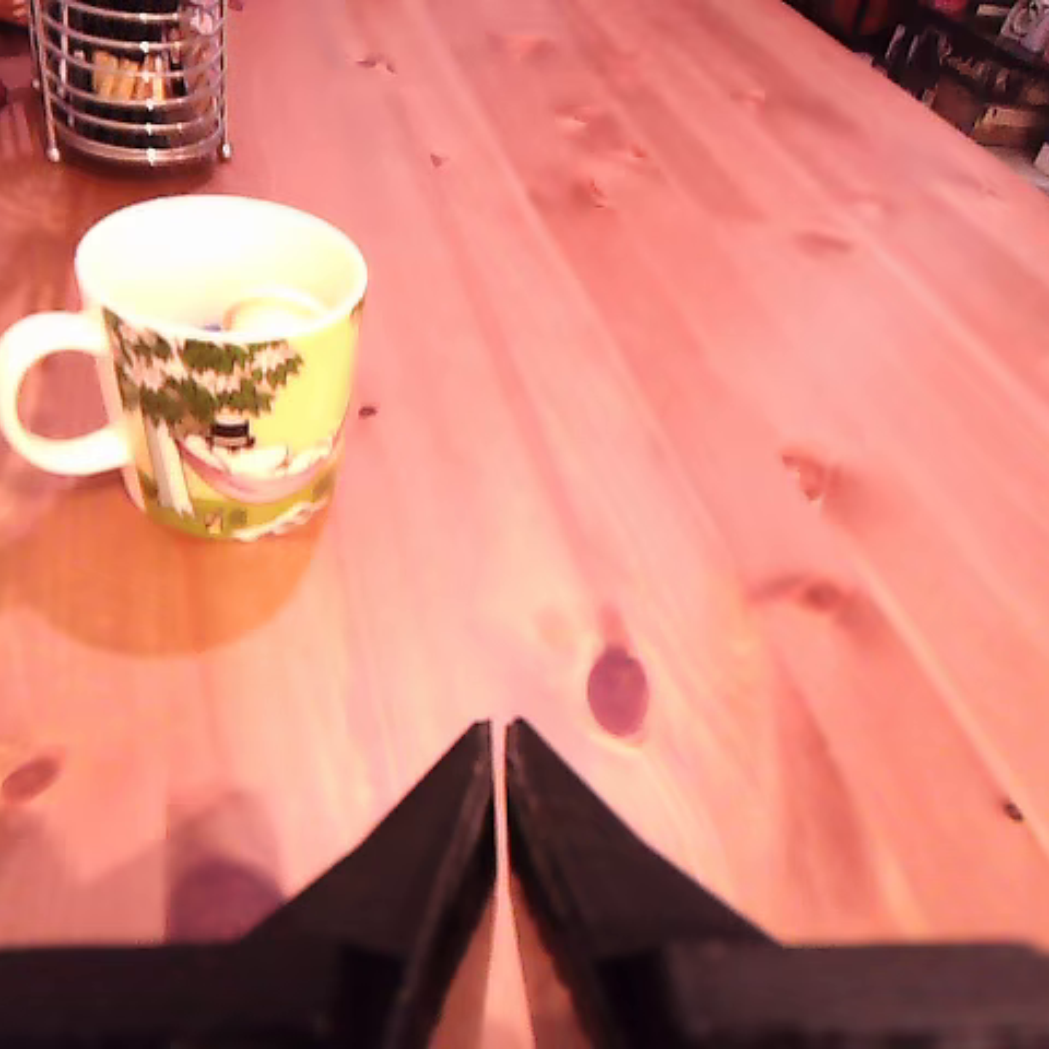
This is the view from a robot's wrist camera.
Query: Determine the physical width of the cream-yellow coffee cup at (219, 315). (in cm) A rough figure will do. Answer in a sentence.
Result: The cream-yellow coffee cup at (219, 315) measures 9 centimetres across.
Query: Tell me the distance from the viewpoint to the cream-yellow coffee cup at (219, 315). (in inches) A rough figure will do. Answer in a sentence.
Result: The cream-yellow coffee cup at (219, 315) sits 13 inches from the camera.
